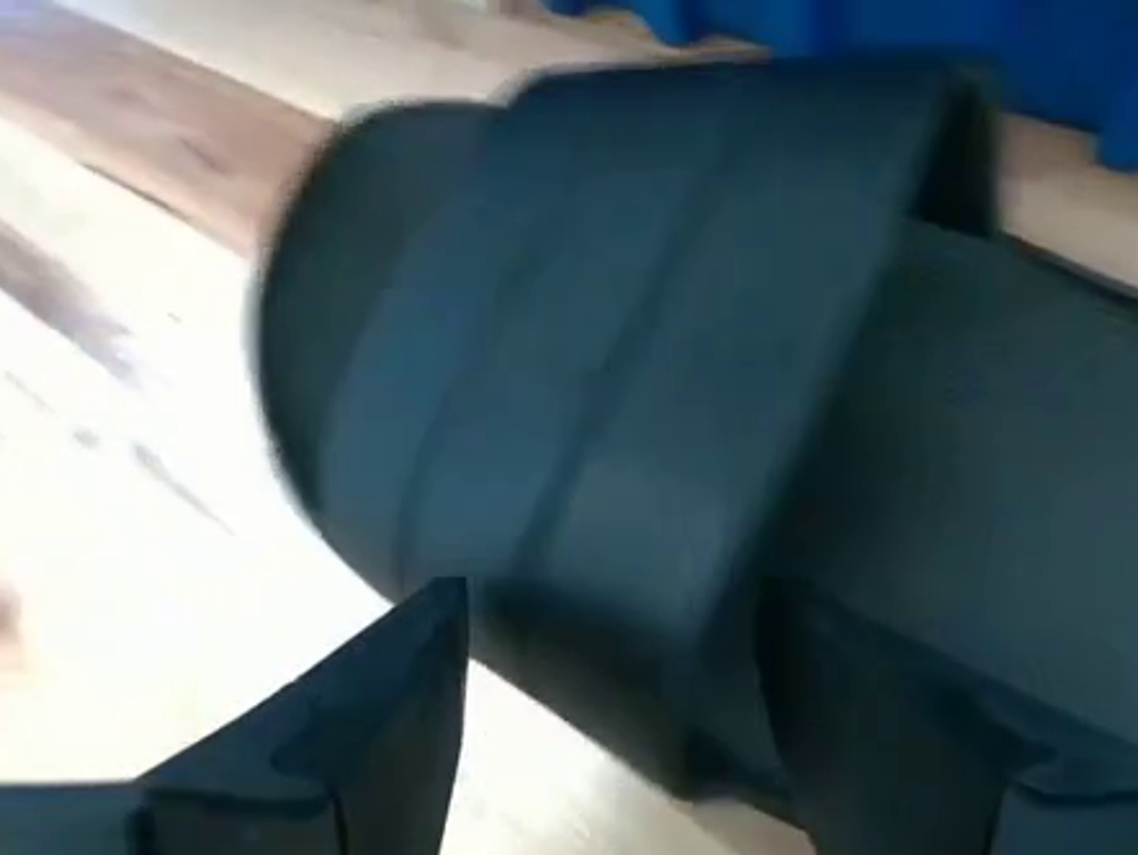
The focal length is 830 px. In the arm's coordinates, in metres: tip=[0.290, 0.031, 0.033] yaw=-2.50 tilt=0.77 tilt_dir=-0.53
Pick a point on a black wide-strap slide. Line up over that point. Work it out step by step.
Black wide-strap slide: pixel (884, 513)
Going straight down, the gripper lands at: (613, 608)
Offset right in the image ≈ 0.035 m
Offset up in the image ≈ 0.014 m
Image right, in the arm's axes = (cos(yaw), sin(yaw)) = (cos(-2.50), sin(-2.50)) = (-0.801, -0.598)
Image up, in the arm's axes = (-sin(yaw), cos(yaw)) = (0.598, -0.801)
Move = offset right × image right + offset up × image up = 0.035 × (-0.801, -0.598) + 0.014 × (0.598, -0.801) = (-0.020, -0.032) m
Target = tip + move = (0.290, 0.031) + (-0.020, -0.032) = (0.270, -0.001) m
Distance to move = √((-0.020)² + (-0.032)²) = 0.038 m
Lined up already (within 0.02 m)? 0.038 ≥ 0.02, so no
